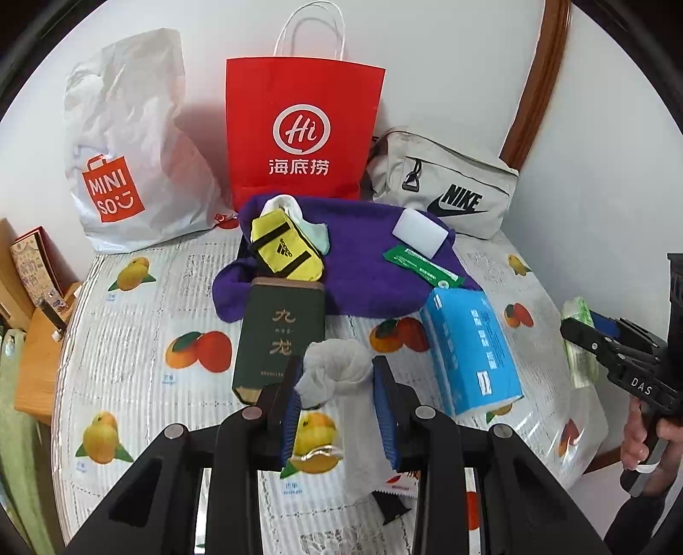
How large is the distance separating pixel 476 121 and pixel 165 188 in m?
0.688

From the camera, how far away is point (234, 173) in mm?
367

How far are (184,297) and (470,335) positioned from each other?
0.353m

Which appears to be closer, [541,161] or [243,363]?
[243,363]

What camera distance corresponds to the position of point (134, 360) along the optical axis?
0.236 meters

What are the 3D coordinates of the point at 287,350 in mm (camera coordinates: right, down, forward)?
(-42, 46, 220)

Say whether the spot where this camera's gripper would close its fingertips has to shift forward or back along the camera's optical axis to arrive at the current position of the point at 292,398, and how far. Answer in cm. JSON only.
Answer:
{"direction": "back", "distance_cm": 4.3}

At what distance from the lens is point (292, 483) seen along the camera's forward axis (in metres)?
0.198

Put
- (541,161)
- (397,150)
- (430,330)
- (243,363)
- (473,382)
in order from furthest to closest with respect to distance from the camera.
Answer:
(541,161) → (397,150) → (430,330) → (473,382) → (243,363)

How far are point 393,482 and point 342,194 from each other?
0.428 meters

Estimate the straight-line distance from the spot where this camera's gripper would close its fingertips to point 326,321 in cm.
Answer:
18.9

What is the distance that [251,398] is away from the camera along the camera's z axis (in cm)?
22.1

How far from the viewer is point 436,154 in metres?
0.412

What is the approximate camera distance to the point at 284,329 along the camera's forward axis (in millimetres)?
231

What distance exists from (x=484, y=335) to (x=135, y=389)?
15.99 inches

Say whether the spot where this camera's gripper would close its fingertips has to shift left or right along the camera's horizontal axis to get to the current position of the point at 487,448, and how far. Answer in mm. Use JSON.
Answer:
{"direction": "right", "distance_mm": 46}

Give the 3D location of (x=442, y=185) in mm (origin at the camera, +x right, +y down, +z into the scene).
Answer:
(197, -207, 432)

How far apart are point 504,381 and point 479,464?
0.747 feet

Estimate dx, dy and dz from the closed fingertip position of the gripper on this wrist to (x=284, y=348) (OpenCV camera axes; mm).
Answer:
(-45, 10, 90)

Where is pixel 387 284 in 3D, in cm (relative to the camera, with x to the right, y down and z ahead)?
(7.1, -1.7, 36.5)

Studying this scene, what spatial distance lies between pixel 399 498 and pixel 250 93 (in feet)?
1.697

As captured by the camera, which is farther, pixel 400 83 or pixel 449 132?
pixel 449 132

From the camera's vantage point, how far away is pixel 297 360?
11.1 centimetres

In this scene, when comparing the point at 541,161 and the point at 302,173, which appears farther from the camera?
the point at 541,161

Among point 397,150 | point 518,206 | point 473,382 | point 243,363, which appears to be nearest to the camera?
point 243,363

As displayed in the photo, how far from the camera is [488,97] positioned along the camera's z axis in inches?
16.86

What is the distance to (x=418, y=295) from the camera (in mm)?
325
